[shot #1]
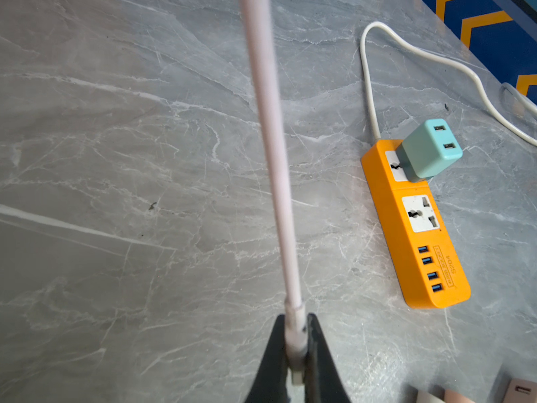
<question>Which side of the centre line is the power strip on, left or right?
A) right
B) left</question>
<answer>A)</answer>
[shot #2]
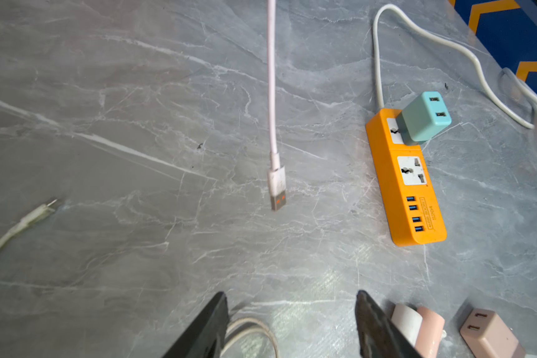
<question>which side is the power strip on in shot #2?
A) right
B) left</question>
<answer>A)</answer>
